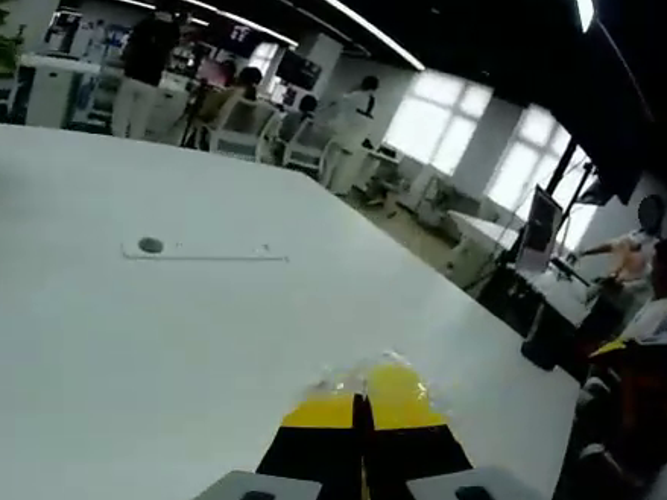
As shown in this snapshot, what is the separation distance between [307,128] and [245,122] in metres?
0.764

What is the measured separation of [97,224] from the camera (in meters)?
0.397

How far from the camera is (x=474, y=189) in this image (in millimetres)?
4601

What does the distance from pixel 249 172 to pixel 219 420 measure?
83.5 centimetres

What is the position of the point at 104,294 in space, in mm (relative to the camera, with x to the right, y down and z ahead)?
(-265, 51, 299)

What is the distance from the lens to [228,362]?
0.310 metres

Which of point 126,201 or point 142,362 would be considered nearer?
point 142,362

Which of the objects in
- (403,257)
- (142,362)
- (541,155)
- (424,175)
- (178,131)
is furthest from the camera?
(424,175)

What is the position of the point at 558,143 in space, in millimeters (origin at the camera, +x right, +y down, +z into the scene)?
(3288, -1576, 3709)

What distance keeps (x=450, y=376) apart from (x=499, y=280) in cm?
63.4

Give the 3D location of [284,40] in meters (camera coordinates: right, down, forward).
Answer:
(-1.129, -4.420, 5.739)

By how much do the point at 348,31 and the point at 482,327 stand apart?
6.232 metres

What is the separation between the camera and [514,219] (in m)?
4.162

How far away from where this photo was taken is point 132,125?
7.010 ft

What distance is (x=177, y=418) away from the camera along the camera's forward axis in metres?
0.225

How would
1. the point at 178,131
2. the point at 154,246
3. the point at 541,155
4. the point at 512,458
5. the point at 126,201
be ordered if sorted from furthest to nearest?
1. the point at 541,155
2. the point at 178,131
3. the point at 126,201
4. the point at 154,246
5. the point at 512,458

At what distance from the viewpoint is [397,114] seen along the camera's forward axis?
18.005 ft

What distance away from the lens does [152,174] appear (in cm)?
64.2

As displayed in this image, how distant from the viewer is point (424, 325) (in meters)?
0.546

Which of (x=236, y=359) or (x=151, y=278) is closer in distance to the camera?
(x=236, y=359)

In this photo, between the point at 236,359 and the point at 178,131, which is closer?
the point at 236,359

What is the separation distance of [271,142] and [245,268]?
3048mm

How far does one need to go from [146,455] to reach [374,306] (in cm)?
42.8
